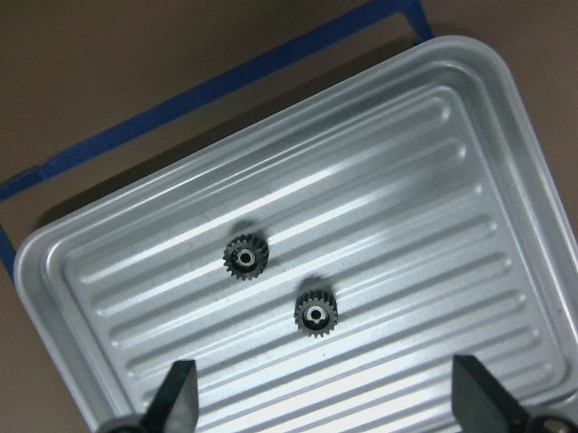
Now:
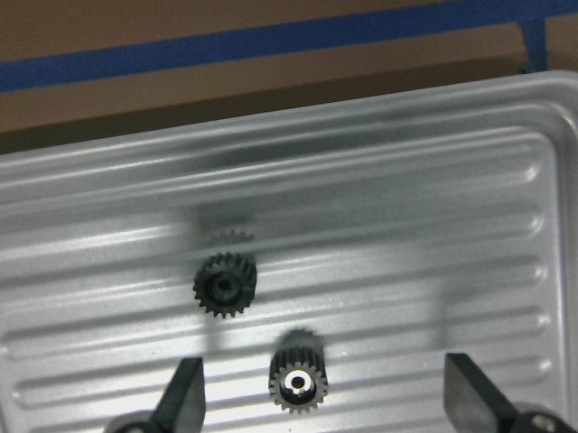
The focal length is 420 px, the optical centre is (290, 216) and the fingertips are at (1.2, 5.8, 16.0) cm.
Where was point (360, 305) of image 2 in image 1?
[348, 248]
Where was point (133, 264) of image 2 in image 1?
[182, 260]
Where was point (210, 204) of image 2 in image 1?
[222, 204]
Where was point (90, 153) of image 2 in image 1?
[135, 191]
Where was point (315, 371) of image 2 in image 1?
[324, 302]
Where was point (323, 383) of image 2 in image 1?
[333, 310]
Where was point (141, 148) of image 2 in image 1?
[166, 178]
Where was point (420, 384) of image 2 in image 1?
[411, 297]
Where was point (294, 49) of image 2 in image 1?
[247, 81]
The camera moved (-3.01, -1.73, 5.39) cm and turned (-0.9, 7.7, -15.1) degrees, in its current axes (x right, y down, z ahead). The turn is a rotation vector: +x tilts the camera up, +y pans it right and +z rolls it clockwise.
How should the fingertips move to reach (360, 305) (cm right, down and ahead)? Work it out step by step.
Same point in image 1: (348, 248)
Lens distortion: small
Without the rotation = (348, 248) rotated by (0.9, -7.7, 15.1) degrees = (282, 248)
Disparity in x = 282 - 360 = -78 px
Pixels from centre = 282 - 290 = -8 px
Depth = (focal length * move right - pixels from centre * move ahead) / disparity = (420 * (-3.01) - (-8) * 5.39) / (-78) = (-1264.2 - (-43.12)) / (-78) = -1221.08 / (-78) = 15.7 cm
Right of the camera = (x - centre x) * depth / focal length = (360 - 290) * 15.7 / 420 = 2.6 cm
Down from the camera = (y - centre y) * depth / focal length = (305 - 216) * 15.7 / 420 = 3.3 cm
Offset = (right, down, depth) - fingertips = (2.6, 3.3, 15.7) - (1.2, 5.8, 16.0) = (1.4, -2.5, -0.3) cm
Would the fingertips close on that exact spot? no
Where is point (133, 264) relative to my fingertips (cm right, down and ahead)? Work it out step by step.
Same point in image 1: (182, 260)
Lens distortion: small
Without the rotation = (182, 260) rotated by (0.9, -7.7, 15.1) degrees = (113, 217)
Disparity in y = 217 - 264 = -47 px
Pixels from centre = 217 - 216 = 1 px
Depth = (focal length * move down - pixels from centre * move ahead) / disparity = (420 * (-1.73) - 1 * 5.39) / (-47) = (-726.6 - 5.39) / (-47) = -731.99 / (-47) = 15.6 cm
Right of the camera = (x - centre x) * depth / focal length = (133 - 290) * 15.6 / 420 = -5.8 cm
Down from the camera = (y - centre y) * depth / focal length = (264 - 216) * 15.6 / 420 = 1.8 cm
Offset = (right, down, depth) - fingertips = (-5.8, 1.8, 15.6) - (1.2, 5.8, 16.0) = (-7.0, -4.0, -0.4) cm
Would the fingertips close on that exact spot? no
